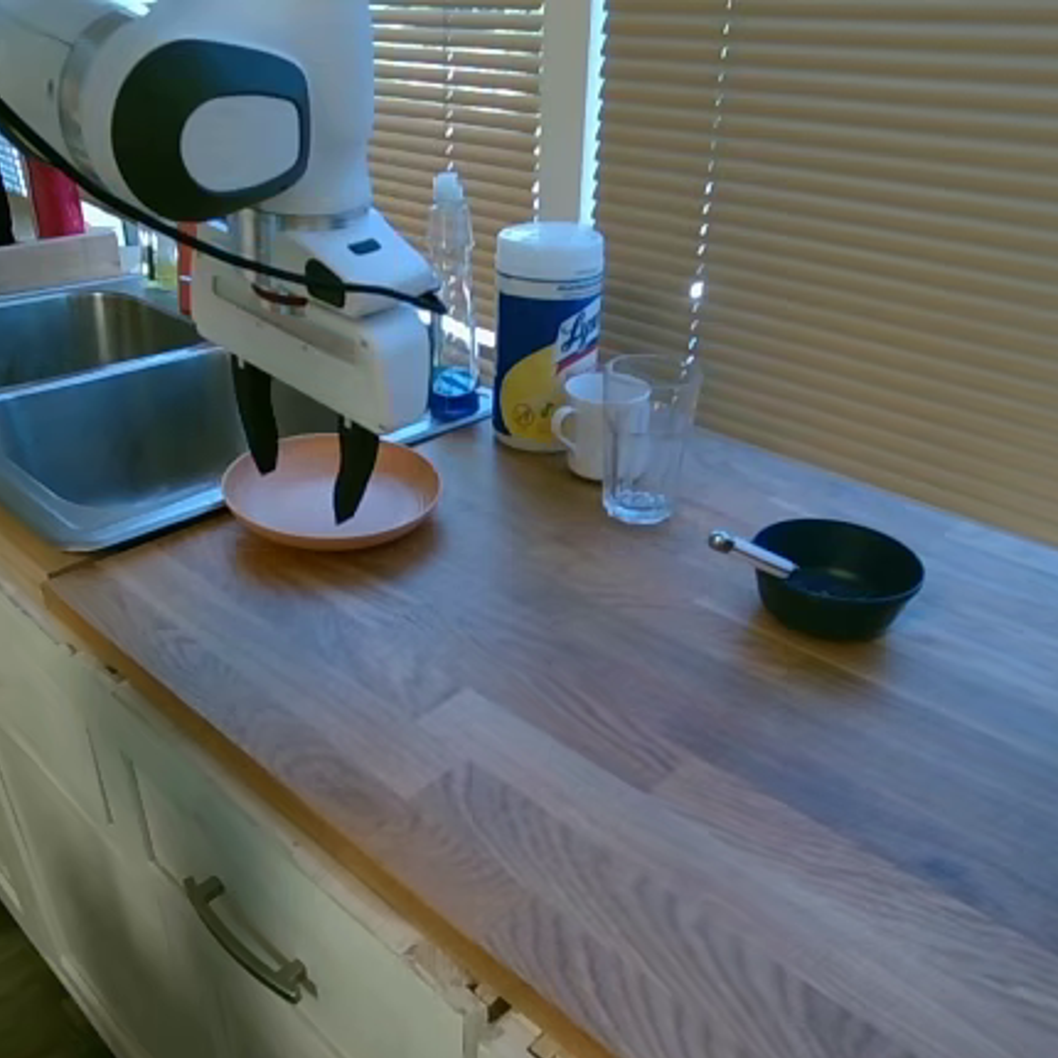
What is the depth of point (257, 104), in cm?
47.4
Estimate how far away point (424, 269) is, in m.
0.578
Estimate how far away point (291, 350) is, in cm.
63.3
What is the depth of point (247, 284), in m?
0.638
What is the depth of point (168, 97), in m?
0.449
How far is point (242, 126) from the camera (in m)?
0.475
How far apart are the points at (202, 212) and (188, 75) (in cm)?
6.5
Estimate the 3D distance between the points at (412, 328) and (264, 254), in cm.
9.6
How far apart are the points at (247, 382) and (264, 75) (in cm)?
25.2
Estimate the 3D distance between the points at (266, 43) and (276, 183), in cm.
6.4
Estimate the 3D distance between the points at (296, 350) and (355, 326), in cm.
7.5
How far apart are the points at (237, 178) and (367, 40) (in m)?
0.113
